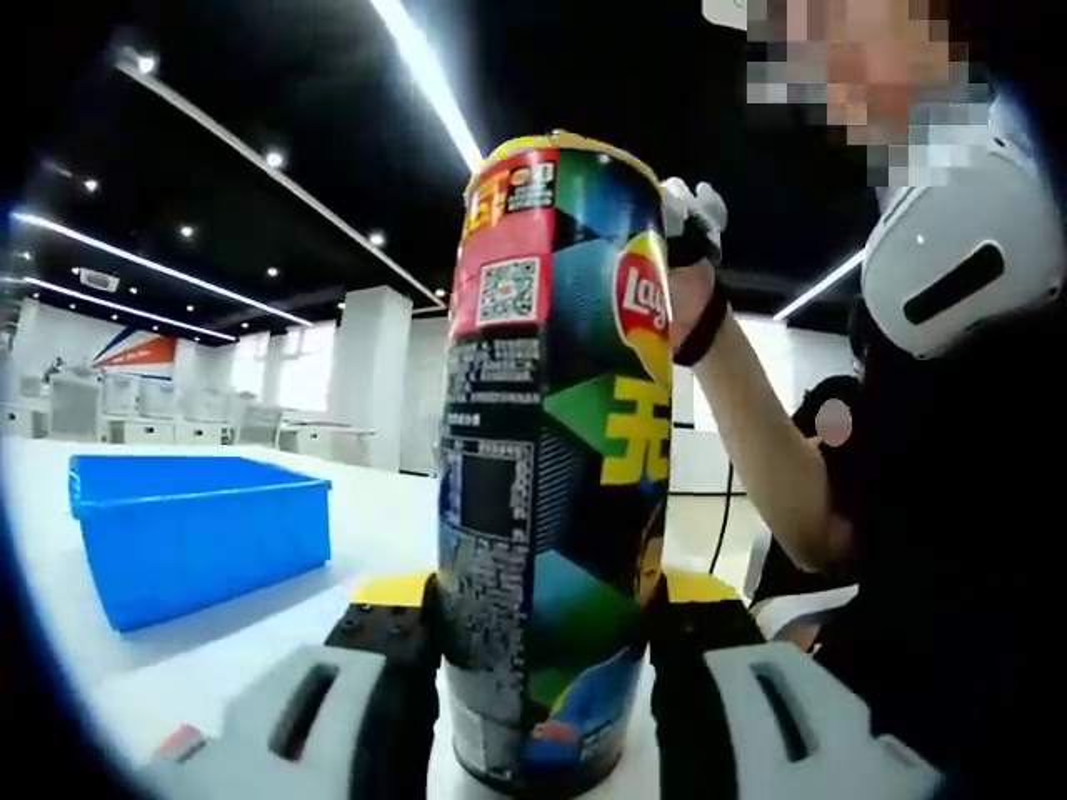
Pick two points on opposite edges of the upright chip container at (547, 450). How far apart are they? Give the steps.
Actual size ≈ 5.3 cm
Edges: (438, 456), (668, 466)
Size in pixels = √((668 − 438)² + (466 − 456)²) = 230 px
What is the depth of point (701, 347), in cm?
26.3
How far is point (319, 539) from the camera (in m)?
0.230
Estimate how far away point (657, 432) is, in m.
0.076
